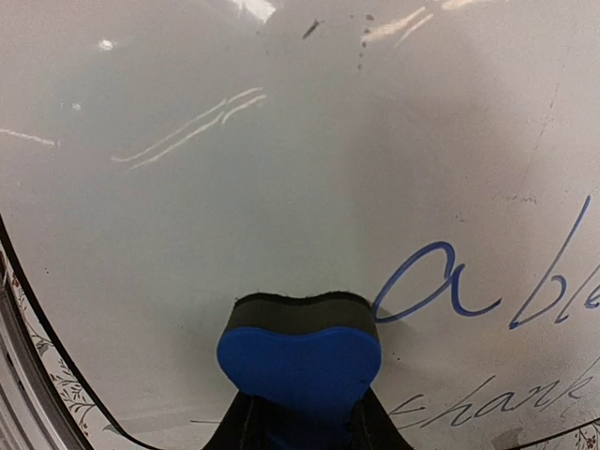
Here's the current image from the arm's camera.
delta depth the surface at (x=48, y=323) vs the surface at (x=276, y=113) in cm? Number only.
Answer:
2.9
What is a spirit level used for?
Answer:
It is used to check whether a surface is perfectly horizontal or vertical.
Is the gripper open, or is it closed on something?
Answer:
Closed on an object
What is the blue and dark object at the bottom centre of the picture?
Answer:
It is a whiteboard eraser.
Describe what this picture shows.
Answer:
A gripper holds a blue and dark grey eraser against a whiteboard with handwriting on it, seen from close up.
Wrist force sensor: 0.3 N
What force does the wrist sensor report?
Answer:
0.3 N
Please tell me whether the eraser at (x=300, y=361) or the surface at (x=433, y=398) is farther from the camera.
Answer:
surface at (x=433, y=398)
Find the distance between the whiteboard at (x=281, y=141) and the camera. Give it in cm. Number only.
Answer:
6.6
